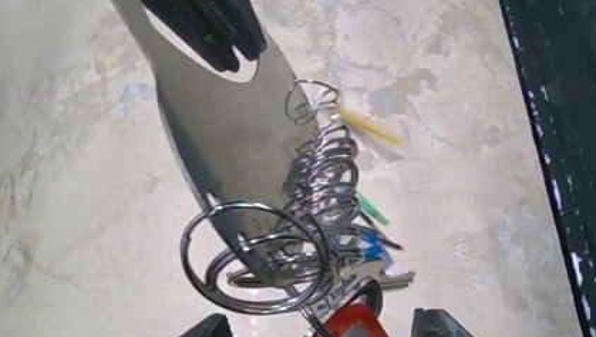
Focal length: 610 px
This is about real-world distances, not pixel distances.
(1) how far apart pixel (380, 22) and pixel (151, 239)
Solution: 0.220 m
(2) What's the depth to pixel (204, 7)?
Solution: 0.147 m
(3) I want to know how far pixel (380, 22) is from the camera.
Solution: 0.445 m
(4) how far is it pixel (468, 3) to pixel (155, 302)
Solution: 0.291 m
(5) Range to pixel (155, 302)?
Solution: 0.390 m
